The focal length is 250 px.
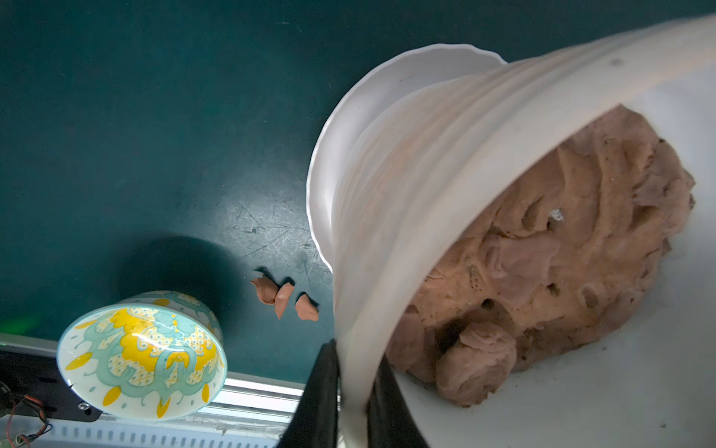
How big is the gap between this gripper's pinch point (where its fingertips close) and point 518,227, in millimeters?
99

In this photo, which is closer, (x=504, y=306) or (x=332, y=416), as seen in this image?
(x=332, y=416)

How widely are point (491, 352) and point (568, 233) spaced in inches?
2.84

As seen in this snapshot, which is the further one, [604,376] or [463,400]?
[604,376]

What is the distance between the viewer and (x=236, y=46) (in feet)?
0.581

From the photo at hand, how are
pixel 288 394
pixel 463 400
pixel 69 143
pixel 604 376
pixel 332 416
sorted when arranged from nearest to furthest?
pixel 332 416, pixel 463 400, pixel 604 376, pixel 69 143, pixel 288 394

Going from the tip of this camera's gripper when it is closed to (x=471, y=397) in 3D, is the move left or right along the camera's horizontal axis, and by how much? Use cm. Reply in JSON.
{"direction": "right", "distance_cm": 6.4}

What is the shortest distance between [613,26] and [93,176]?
0.433 metres

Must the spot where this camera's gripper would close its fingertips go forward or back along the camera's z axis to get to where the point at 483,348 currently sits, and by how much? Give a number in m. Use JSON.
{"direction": "forward", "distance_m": 0.037}

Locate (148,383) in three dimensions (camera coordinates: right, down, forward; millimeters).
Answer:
(-212, 158, 257)

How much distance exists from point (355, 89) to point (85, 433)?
1.443 ft

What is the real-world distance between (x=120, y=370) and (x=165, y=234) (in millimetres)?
143

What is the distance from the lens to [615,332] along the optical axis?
15.5cm

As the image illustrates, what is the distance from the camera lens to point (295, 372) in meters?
0.309

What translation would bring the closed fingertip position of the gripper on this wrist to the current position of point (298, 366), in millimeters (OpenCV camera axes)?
(-70, 118, 210)

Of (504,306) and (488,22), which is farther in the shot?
(488,22)

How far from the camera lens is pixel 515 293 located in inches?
5.36

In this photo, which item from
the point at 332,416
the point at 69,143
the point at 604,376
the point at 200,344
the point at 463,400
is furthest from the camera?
the point at 200,344

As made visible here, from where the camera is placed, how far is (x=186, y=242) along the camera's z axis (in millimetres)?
228

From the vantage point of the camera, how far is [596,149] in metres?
0.121

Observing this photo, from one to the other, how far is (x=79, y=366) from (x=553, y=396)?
0.373 meters

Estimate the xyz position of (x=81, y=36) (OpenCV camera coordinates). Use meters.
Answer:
(-0.183, -0.113, 0.166)

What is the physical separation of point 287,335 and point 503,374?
0.722ft

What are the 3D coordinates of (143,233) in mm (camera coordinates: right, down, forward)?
(-187, 12, 221)

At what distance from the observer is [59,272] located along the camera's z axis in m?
0.226

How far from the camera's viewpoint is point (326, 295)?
0.266m

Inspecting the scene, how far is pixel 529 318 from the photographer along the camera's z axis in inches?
5.70
